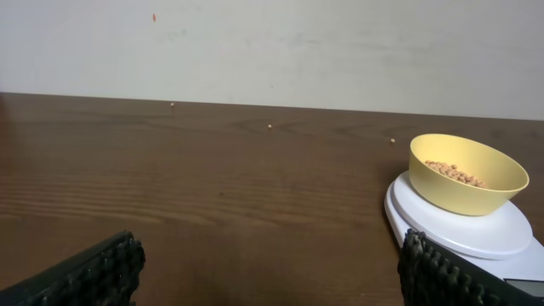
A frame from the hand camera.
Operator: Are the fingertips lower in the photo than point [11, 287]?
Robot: No.
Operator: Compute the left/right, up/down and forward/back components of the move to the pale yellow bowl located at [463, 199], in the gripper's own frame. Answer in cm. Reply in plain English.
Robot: In the end effector's own frame, reaching the pale yellow bowl located at [463, 199] takes a move of 19.6 cm to the right, 9.4 cm down and 16.2 cm forward.
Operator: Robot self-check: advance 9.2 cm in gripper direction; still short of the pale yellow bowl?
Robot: Yes
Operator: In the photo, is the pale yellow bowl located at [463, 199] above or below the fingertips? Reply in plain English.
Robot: The pale yellow bowl located at [463, 199] appears above the fingertips in the photo.
